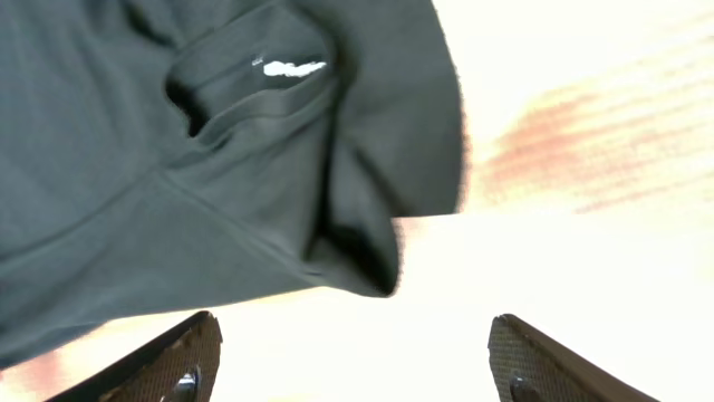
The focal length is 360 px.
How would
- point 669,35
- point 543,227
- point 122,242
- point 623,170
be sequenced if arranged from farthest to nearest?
point 122,242 > point 543,227 > point 623,170 > point 669,35

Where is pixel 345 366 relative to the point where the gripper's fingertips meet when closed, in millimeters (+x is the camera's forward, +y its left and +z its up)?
(198, 7, -101)

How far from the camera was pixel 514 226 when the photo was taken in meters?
0.214

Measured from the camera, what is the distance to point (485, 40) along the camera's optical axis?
0.616 feet

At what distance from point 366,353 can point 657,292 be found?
0.631 feet

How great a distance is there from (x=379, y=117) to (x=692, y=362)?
22.9 centimetres

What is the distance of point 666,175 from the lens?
0.182 meters

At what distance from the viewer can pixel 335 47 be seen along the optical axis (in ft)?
0.632

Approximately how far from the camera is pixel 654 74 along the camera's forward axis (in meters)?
0.171

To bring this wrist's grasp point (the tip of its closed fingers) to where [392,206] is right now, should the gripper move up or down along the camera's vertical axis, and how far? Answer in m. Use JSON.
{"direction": "up", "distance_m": 0.031}

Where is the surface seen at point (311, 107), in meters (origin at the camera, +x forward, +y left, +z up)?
(0.205, 0.024, 0.052)

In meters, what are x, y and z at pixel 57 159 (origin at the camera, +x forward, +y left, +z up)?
(0.268, 0.222, 0.030)

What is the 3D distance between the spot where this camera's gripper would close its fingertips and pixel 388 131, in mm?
132

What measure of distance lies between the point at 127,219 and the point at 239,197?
105 mm

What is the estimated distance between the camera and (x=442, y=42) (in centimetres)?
19.1

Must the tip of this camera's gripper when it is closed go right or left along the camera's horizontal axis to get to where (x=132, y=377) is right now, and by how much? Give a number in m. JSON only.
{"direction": "left", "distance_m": 0.037}

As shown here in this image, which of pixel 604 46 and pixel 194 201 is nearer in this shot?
pixel 604 46

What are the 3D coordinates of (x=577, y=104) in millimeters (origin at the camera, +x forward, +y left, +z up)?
(184, -115, 49)

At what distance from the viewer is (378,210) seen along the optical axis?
0.724 ft

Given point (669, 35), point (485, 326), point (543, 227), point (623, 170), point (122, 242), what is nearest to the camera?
point (669, 35)

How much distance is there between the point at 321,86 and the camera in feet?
0.657

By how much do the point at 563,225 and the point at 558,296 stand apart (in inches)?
1.86

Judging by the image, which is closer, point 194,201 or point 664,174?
point 664,174

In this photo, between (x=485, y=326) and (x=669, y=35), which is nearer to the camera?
(x=669, y=35)

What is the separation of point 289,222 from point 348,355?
0.425 feet

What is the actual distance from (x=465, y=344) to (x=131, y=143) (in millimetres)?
269

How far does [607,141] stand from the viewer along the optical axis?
18.5 cm
